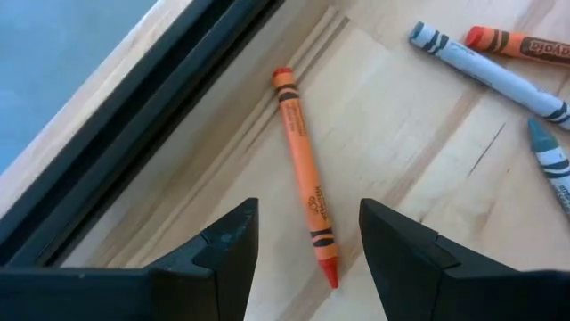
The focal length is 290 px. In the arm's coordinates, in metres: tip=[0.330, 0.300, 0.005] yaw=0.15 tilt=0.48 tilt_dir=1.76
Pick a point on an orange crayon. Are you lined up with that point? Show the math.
Orange crayon: at (305, 179)
Spot straight below the gripper: (312, 212)
Gap right in the picture ≈ -0.003 m
Gap up in the picture ≈ 0.014 m
Picture right, in the arm's axes = (cos(yaw), sin(yaw)) = (cos(0.15), sin(0.15)) = (0.989, 0.149)
Picture up, in the arm's axes = (-sin(yaw), cos(yaw)) = (-0.149, 0.989)
Move = gap right * picture right + gap up * picture up = -0.003 * (0.989, 0.149) + 0.014 * (-0.149, 0.989) = (-0.005, 0.013) m
Goal = tip + move = (0.330, 0.300) + (-0.005, 0.013) = (0.325, 0.313) m
Length of the move = sqrt((-0.005)^2 + 0.013^2) = 0.014 m
Lined up (within 0.02 m)? 0.014 < 0.02, so yes
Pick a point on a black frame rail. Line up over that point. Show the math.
Black frame rail: at (117, 134)
Spot straight below the gripper: (312, 212)
Gap right in the picture ≈ -0.069 m
Gap up in the picture ≈ 0.028 m
Picture right, in the arm's axes = (cos(yaw), sin(yaw)) = (cos(0.15), sin(0.15)) = (0.989, 0.149)
Picture up, in the arm's axes = (-sin(yaw), cos(yaw)) = (-0.149, 0.989)
Move = gap right * picture right + gap up * picture up = -0.069 * (0.989, 0.149) + 0.028 * (-0.149, 0.989) = (-0.072, 0.017) m
Goal = tip + move = (0.330, 0.300) + (-0.072, 0.017) = (0.258, 0.317) m
Length of the move = sqrt((-0.072)^2 + 0.017^2) = 0.074 m
Lined up before the move (within 0.02 m)? 0.074 >= 0.02, so no
